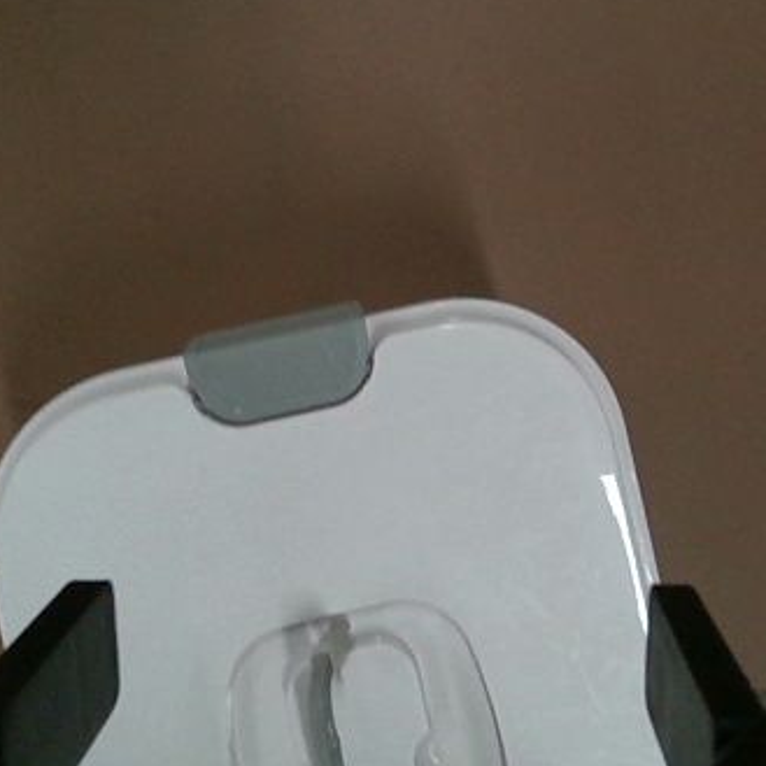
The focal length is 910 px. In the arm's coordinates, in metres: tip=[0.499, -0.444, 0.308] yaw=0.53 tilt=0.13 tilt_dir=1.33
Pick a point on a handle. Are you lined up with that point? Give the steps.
Handle: pixel (376, 727)
Spot straight below the gripper: (370, 467)
Offset right in the picture ≈ 0.000 m
Offset up in the picture ≈ -0.096 m
Picture right, in the arm's axes = (cos(yaw), sin(yaw)) = (cos(0.53), sin(0.53)) = (0.863, 0.506)
Picture up, in the arm's axes = (-sin(yaw), cos(yaw)) = (-0.506, 0.863)
Move = offset right * picture right + offset up * picture up = 0.000 * (0.863, 0.506) + (-0.096) * (-0.506, 0.863) = (0.049, -0.083) m
New position = tip + move = (0.499, -0.444) + (0.049, -0.083) = (0.548, -0.527) m
Distance to move = sqrt(0.049^2 + (-0.083)^2) = 0.096 m
Lined up (within 0.02 m)? 0.096 >= 0.02, so no
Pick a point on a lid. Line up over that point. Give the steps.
Lid: pixel (457, 471)
Spot straight below the gripper: (370, 467)
Offset right in the picture ≈ 0.032 m
Offset up in the picture ≈ -0.003 m
Picture right, in the arm's axes = (cos(yaw), sin(yaw)) = (cos(0.53), sin(0.53)) = (0.863, 0.506)
Picture up, in the arm's axes = (-sin(yaw), cos(yaw)) = (-0.506, 0.863)
Move = offset right * picture right + offset up * picture up = 0.032 * (0.863, 0.506) + (-0.003) * (-0.506, 0.863) = (0.029, 0.014) m
New position = tip + move = (0.499, -0.444) + (0.029, 0.014) = (0.528, -0.430) m
Distance to move = sqrt(0.029^2 + 0.014^2) = 0.032 m
Already lined up (within 0.02 m)? 0.032 >= 0.02, so no
